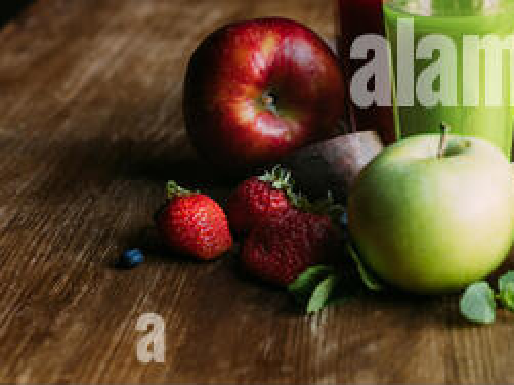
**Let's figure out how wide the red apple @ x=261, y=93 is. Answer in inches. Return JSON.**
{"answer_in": 3.5}

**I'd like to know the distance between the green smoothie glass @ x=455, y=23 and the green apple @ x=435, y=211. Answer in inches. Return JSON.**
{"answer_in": 4.7}

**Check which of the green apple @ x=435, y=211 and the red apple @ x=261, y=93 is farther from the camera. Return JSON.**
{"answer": "red apple"}

